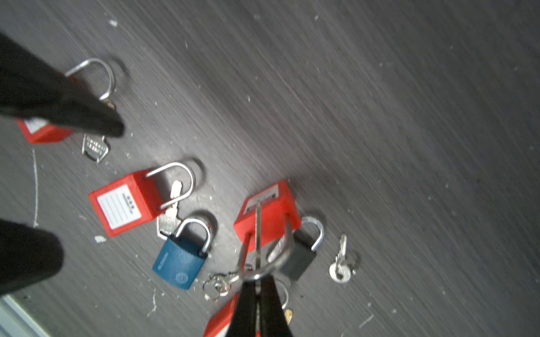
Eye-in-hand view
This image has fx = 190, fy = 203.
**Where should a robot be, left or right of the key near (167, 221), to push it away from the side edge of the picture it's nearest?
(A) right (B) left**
B

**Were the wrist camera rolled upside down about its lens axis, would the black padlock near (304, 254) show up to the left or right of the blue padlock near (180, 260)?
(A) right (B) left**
B

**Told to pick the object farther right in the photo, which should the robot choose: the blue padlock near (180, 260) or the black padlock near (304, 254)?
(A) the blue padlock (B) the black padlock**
B

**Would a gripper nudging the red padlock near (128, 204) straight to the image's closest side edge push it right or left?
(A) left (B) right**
A

